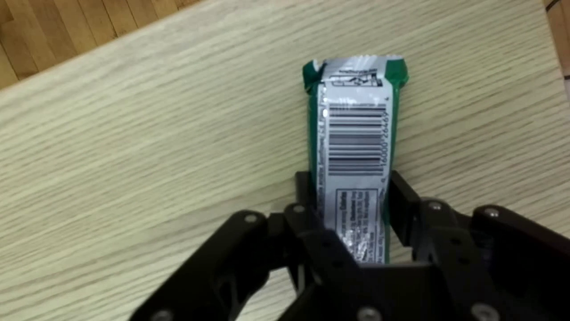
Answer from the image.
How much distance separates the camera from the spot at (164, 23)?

About 16.0 cm.

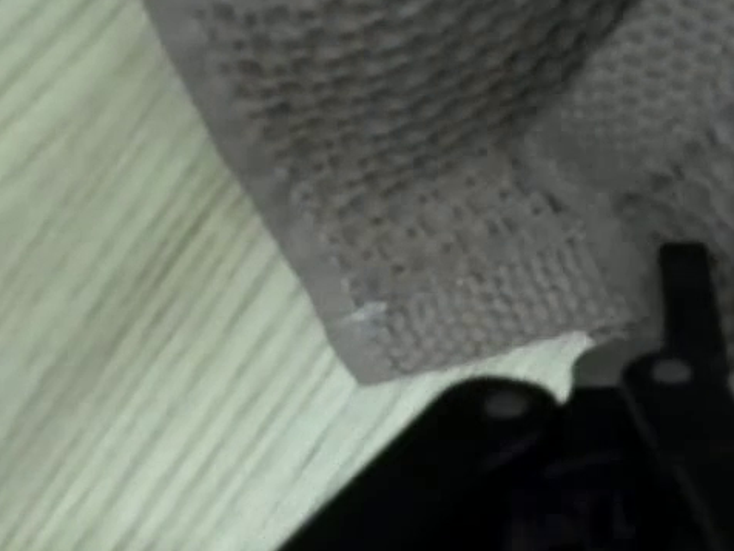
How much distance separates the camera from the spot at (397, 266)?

About 18.7 cm.

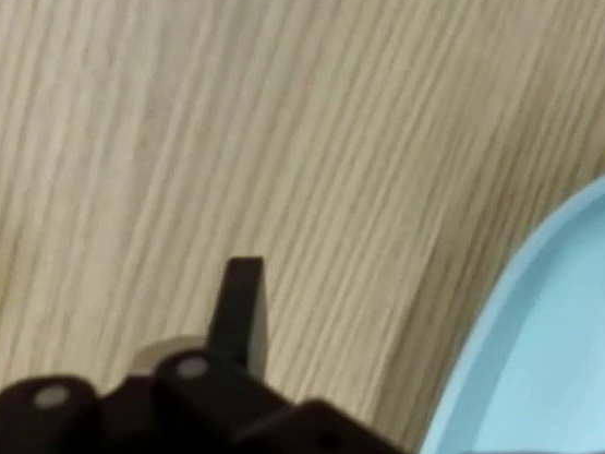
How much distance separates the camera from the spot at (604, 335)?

About 21.2 cm.

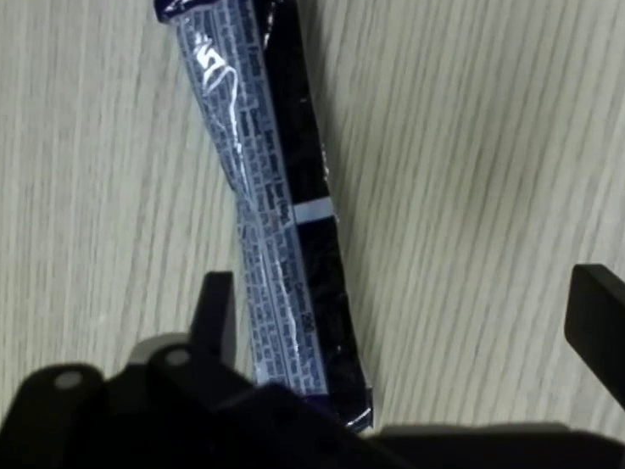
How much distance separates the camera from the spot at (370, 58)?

About 19.9 cm.

